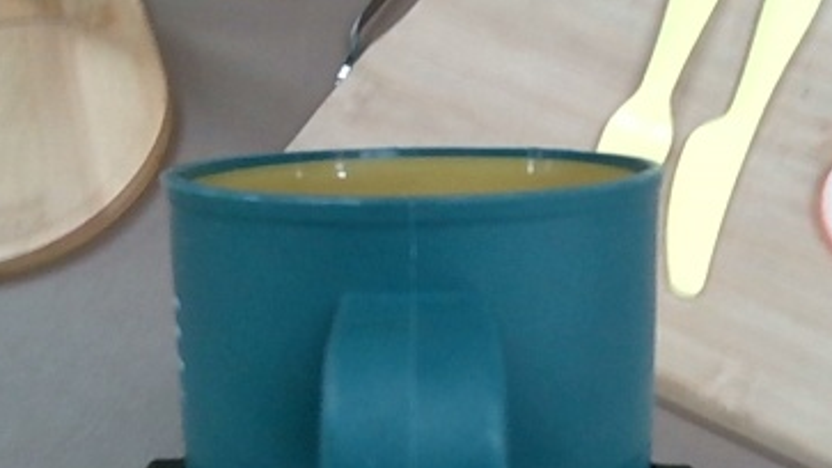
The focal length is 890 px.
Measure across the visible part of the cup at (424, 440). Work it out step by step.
Actual size ≈ 6.6 cm
Edges: (186, 440), (649, 440)
Apparent size = 649 − 186 = 463 px
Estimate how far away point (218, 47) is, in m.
0.401
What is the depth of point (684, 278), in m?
0.310
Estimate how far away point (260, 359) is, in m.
0.112
